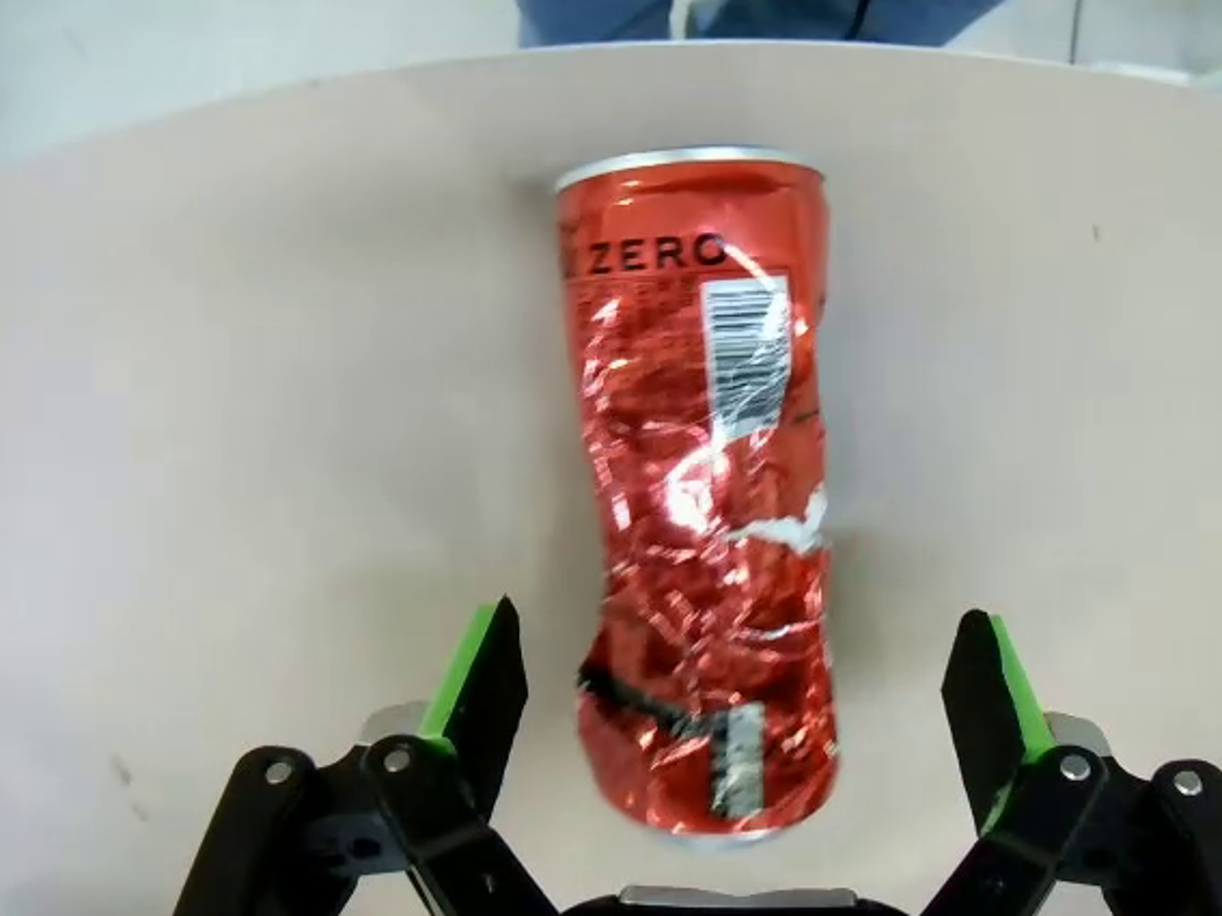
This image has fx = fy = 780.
How much distance separates the camera from the red can? In centimeters, please. Roughly is fine. Answer: Approximately 12 centimetres.
Quick check: the red can wider than 2 centimetres? Write 1 for yes and 0 for no. Answer: 1
